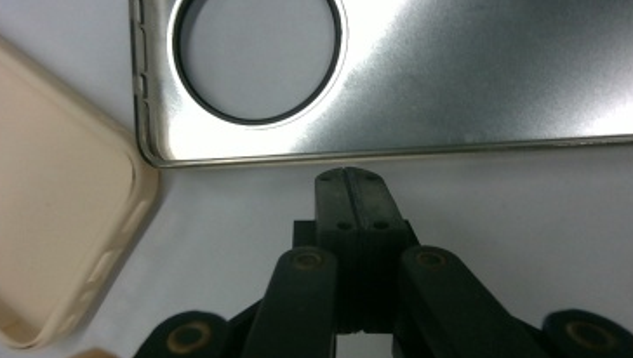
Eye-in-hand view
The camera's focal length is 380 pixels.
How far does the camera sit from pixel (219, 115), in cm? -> Around 12.2 centimetres.
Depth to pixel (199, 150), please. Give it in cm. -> Roughly 12.4 centimetres from the viewpoint.
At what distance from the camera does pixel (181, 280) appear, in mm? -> Approximately 125 millimetres.
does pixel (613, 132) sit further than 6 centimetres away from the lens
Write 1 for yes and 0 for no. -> 1
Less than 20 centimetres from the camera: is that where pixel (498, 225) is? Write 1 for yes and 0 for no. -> 1
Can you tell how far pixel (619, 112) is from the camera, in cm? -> The camera is 10.4 centimetres from pixel (619, 112).
